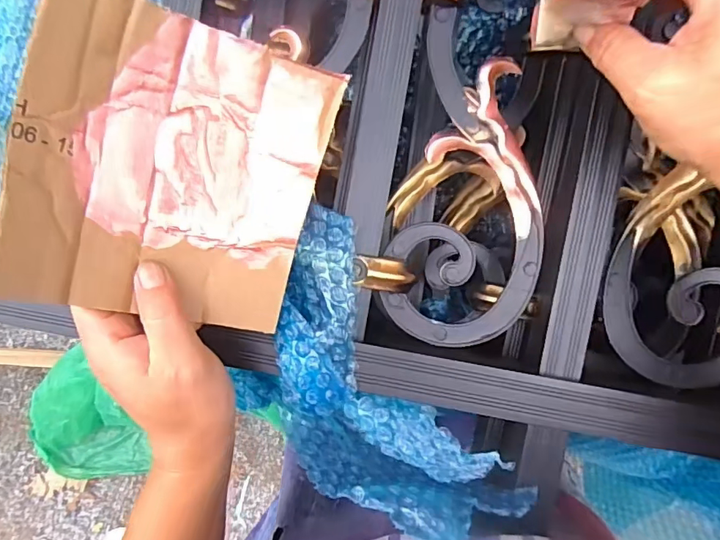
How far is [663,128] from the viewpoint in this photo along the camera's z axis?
0.832ft

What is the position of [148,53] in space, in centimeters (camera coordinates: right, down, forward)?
(-10.7, -10.9, 24.2)

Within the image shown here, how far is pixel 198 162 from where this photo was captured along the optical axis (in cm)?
26.7

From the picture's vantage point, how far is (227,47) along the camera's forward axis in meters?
0.260

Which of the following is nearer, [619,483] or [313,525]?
[313,525]

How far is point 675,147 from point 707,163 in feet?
0.048

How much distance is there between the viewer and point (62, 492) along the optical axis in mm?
1200

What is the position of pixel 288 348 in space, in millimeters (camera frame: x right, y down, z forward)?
(-45, 47, 302)

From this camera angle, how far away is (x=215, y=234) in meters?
0.278

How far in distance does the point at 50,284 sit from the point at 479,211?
308mm

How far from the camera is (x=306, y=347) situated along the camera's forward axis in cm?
30.2

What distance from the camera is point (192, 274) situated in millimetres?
272

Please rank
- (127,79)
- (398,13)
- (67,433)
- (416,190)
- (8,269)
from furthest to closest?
(67,433), (416,190), (398,13), (127,79), (8,269)

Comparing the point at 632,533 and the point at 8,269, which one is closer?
the point at 8,269

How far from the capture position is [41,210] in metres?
0.223

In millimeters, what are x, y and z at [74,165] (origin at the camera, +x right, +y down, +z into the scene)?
(-140, -51, 233)

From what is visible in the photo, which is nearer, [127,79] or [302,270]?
[127,79]

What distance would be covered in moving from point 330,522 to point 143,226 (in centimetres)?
27.9

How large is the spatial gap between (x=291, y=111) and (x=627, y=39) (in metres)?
0.174

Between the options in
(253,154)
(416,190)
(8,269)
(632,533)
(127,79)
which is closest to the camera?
(8,269)

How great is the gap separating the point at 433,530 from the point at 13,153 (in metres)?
0.287

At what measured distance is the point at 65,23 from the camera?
0.702ft
